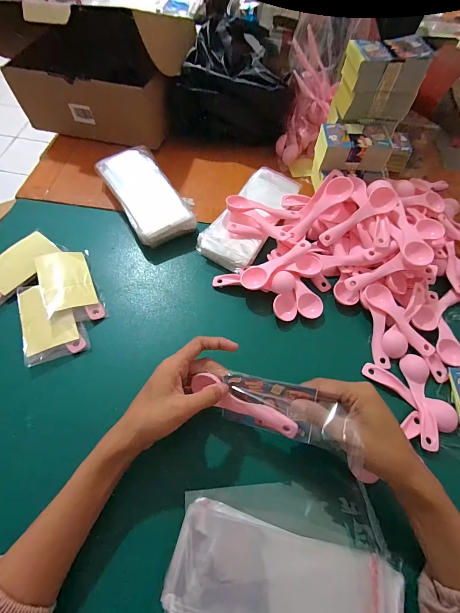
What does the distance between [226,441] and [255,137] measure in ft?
1.69

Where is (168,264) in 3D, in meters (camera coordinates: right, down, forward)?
(-0.090, -0.063, 0.440)

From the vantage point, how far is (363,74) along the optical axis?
391 mm

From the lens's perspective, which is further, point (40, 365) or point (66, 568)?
point (40, 365)

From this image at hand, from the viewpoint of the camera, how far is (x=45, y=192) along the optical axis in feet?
1.62

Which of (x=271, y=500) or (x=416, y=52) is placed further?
(x=416, y=52)

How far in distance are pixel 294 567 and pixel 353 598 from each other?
5.2 cm

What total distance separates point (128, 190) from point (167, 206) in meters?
0.07

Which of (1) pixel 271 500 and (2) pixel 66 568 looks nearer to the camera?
(2) pixel 66 568

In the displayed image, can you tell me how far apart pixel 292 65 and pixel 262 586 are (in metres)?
0.70

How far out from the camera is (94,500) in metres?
0.26

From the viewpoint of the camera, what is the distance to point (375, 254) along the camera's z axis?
400 mm

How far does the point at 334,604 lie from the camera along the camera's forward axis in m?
0.26

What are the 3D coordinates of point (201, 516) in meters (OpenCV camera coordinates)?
(-0.026, 0.197, 0.280)

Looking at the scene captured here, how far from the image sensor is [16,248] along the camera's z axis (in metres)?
0.42

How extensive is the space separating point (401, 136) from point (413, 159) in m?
0.06

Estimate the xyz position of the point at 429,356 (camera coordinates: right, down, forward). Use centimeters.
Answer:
(25.3, 6.4, 37.8)

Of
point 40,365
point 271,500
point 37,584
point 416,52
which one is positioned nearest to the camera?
point 37,584

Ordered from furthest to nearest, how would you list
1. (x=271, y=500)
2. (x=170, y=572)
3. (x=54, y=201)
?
(x=54, y=201)
(x=271, y=500)
(x=170, y=572)

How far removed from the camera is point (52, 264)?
397 mm

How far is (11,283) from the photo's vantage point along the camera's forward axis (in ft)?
1.30

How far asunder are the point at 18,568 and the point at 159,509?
0.12 metres

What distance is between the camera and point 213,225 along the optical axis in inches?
17.84
